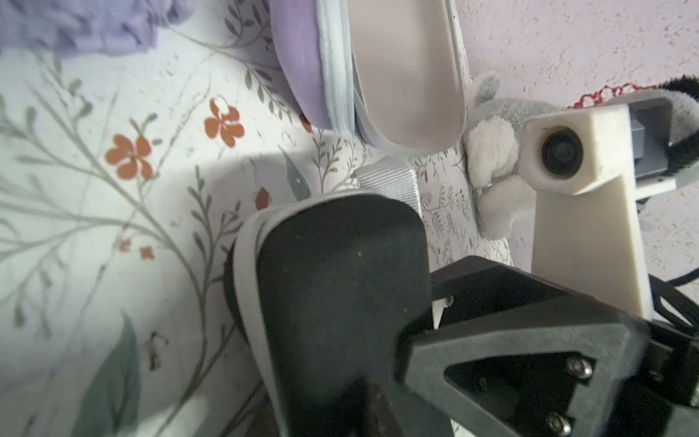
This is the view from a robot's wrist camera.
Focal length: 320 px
the sleeve seen at [331, 293] camera depth (m):
0.087
more distant: pixel [416, 382] or pixel [550, 130]:
pixel [550, 130]
pixel [463, 148] camera range (m):
0.410
pixel [641, 415] range from camera (m):
0.112
range to pixel [293, 179] (m):
0.128
depth reading for pixel [168, 93] (m):
0.091
pixel [25, 158] depth (m):
0.063
dist pixel [641, 415] to the sleeve seen at [331, 293] (m):
0.113
